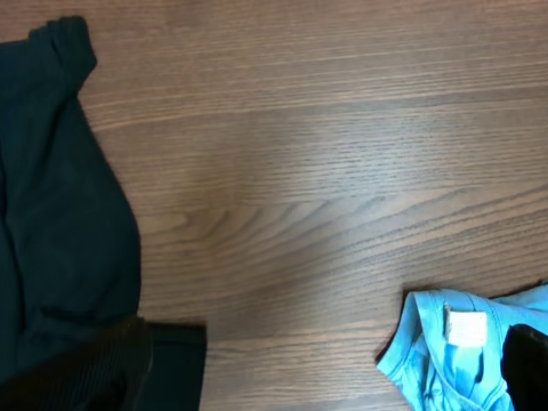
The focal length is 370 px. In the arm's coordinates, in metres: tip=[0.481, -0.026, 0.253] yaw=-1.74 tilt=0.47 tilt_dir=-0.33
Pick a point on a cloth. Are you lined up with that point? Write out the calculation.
Cloth: at (445, 376)
Going straight down, the gripper lands at: (305, 243)
Error right in the picture: about 0.124 m
Error up in the picture: about -0.112 m
Picture right, in the arm's axes = (cos(yaw), sin(yaw)) = (cos(-1.74), sin(-1.74)) = (-0.168, -0.986)
Picture up, in the arm's axes = (-sin(yaw), cos(yaw)) = (0.986, -0.168)
Move = error right * picture right + error up * picture up = 0.124 * (-0.168, -0.986) + (-0.112) * (0.986, -0.168) = (-0.131, -0.103) m
Goal = tip + move = (0.481, -0.026) + (-0.131, -0.103) = (0.350, -0.129) m
Distance to move = sqrt((-0.131)^2 + (-0.103)^2) = 0.167 m
Lined up (within 0.02 m)? 0.167 >= 0.02, so no
